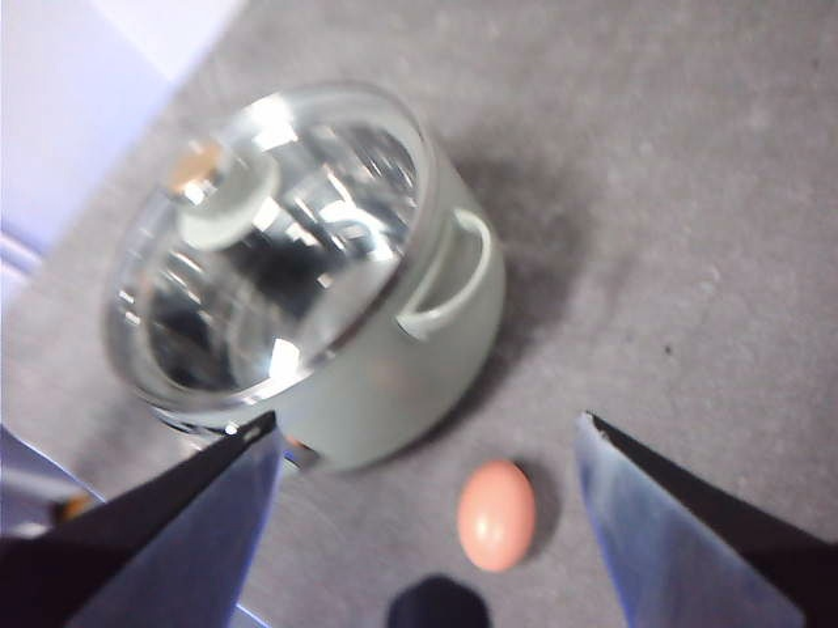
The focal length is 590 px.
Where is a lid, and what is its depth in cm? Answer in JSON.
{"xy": [316, 195], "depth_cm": 44.5}
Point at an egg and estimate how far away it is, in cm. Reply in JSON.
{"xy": [495, 513], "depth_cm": 31.8}
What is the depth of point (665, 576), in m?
0.09
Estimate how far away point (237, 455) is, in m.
0.10
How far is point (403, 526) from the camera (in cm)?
37.6
